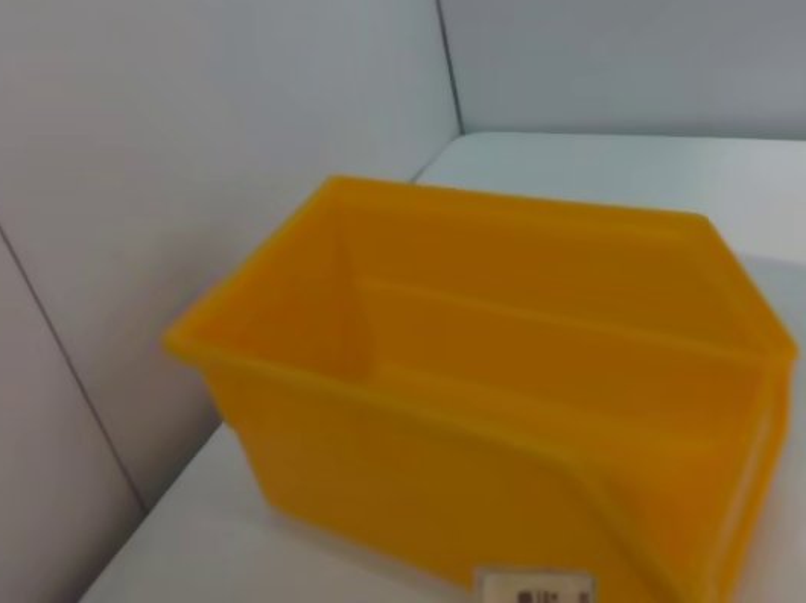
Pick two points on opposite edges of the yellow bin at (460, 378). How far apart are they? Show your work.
Physical span ≈ 24.7 cm
Edge pixels: (188, 360), (787, 423)
Span in the image = √((787 − 188)² + (423 − 360)²) = 602 px
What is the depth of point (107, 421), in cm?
47.5
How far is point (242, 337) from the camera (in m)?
0.42
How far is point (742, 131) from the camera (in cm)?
64.5
